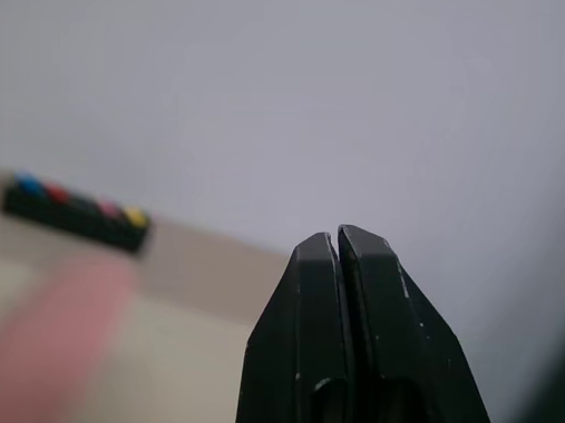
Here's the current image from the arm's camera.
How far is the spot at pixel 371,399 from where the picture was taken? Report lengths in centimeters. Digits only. 6.0
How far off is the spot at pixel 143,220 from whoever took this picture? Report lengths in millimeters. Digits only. 543
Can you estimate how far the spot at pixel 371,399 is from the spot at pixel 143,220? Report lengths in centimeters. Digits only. 51.6
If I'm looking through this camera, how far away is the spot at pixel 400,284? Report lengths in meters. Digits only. 0.070
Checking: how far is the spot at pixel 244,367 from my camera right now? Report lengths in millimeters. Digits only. 63
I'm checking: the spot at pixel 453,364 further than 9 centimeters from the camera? no
